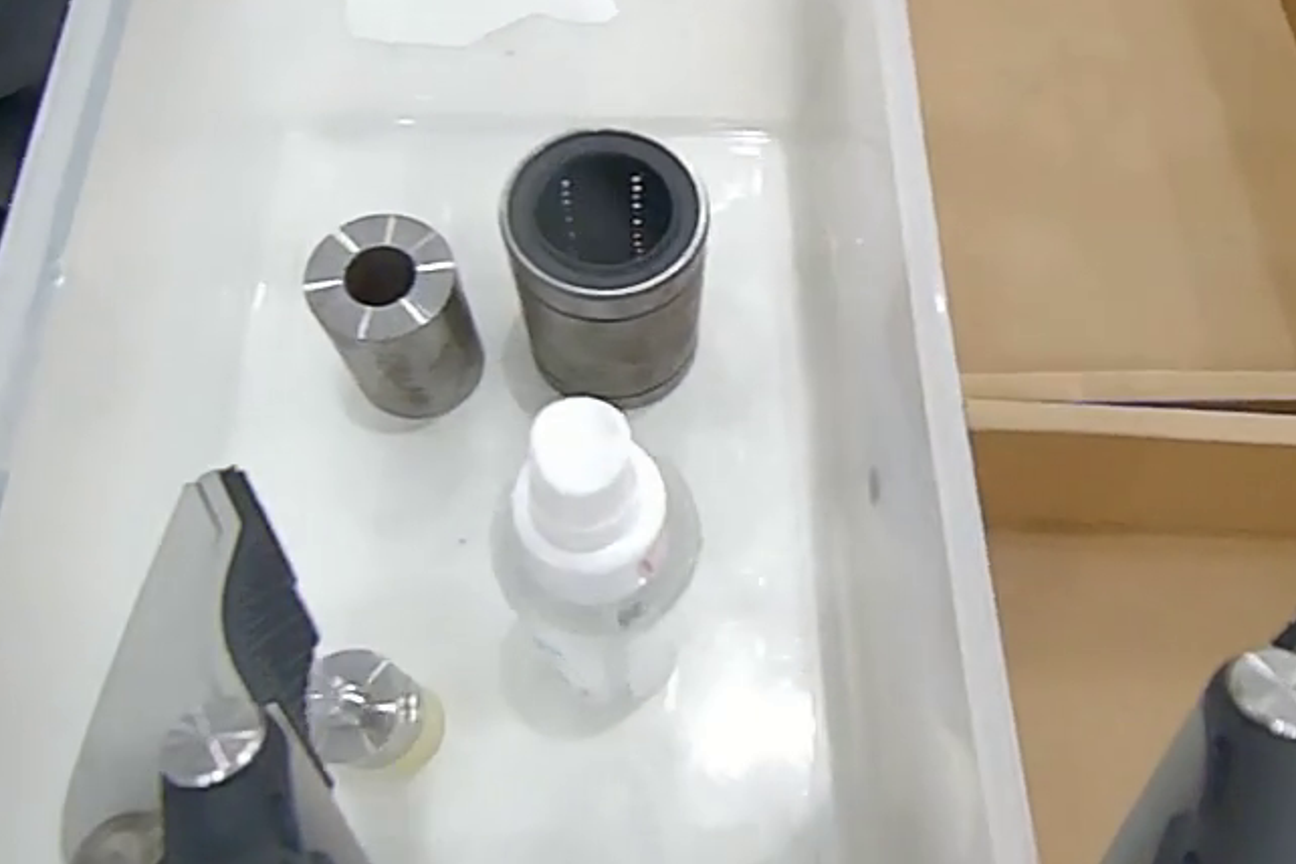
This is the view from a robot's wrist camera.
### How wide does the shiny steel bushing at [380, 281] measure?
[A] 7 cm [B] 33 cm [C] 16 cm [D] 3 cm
D

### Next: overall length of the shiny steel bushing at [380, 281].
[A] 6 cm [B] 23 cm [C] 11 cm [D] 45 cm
A

